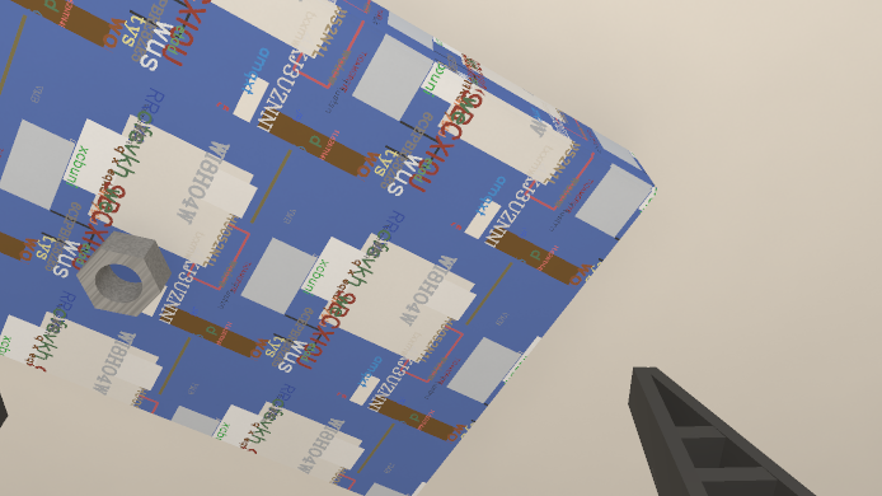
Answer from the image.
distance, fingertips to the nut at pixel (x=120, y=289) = 119 mm.
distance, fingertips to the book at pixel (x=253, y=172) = 98 mm.
